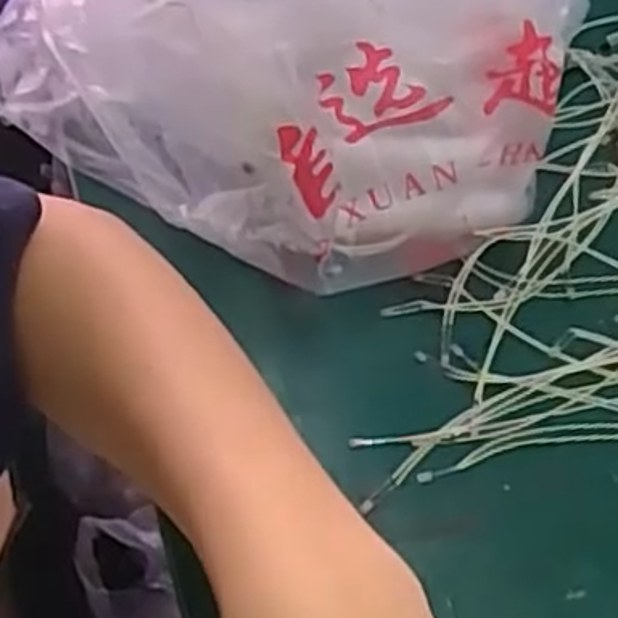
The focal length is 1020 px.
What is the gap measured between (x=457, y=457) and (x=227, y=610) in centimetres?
18.7

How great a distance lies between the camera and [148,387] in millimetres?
288

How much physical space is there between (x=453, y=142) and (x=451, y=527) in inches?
6.78

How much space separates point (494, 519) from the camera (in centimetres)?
39.0

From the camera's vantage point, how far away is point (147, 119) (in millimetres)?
462

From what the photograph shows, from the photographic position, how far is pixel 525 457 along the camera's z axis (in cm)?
40.7

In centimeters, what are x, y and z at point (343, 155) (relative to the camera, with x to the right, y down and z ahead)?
(1.6, -6.8, 44.8)

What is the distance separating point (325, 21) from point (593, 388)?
0.186m

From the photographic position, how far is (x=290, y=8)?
15.12 inches

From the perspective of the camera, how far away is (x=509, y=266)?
1.479ft

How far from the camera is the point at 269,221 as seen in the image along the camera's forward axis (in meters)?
0.426

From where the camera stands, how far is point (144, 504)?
1124 mm

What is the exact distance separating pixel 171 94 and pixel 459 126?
127 millimetres

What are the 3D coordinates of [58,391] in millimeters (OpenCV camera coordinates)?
(-80, 26, 336)

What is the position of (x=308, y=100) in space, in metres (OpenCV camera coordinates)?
(0.000, -0.087, 0.421)

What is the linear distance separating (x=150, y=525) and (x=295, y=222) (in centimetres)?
72.7

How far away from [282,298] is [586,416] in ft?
0.471

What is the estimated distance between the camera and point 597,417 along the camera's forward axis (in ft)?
1.371
